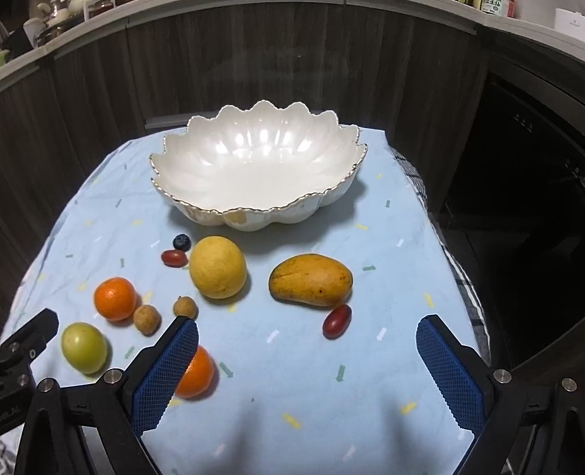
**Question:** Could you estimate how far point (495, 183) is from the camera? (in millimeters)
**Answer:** 545

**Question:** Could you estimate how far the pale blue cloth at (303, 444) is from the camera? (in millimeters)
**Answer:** 163

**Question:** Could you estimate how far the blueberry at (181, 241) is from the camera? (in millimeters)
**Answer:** 297

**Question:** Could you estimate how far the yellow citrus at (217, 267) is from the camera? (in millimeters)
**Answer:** 228

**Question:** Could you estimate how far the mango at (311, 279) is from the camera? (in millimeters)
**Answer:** 235

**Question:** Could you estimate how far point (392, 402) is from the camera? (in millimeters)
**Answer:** 182

